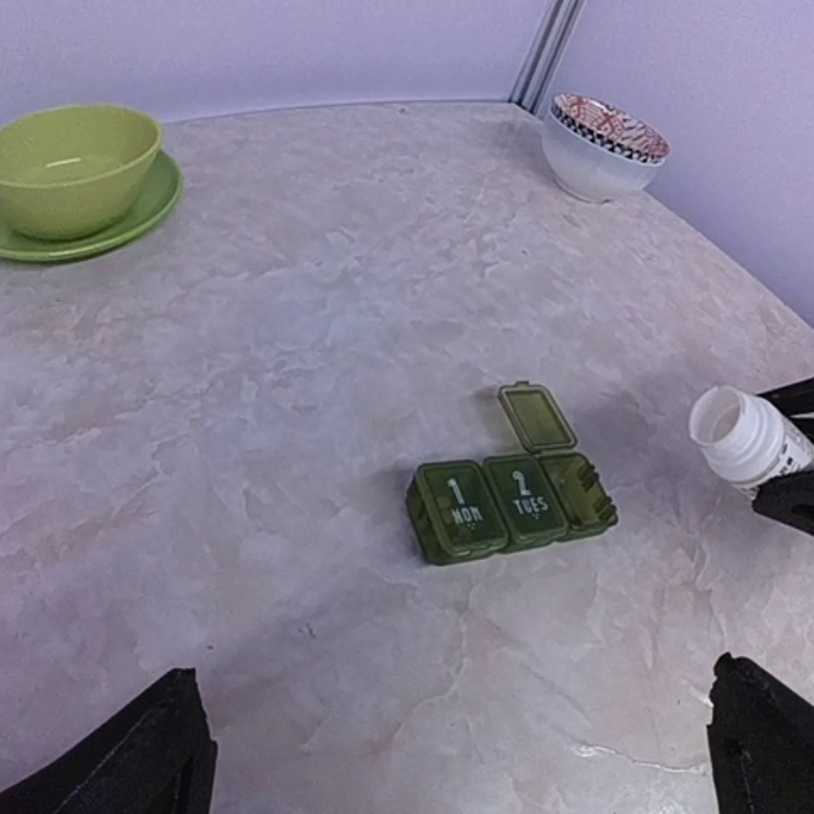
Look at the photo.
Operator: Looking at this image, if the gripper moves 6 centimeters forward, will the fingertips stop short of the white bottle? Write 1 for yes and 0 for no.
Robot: 1
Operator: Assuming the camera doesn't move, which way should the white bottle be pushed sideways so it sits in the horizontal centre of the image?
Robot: left
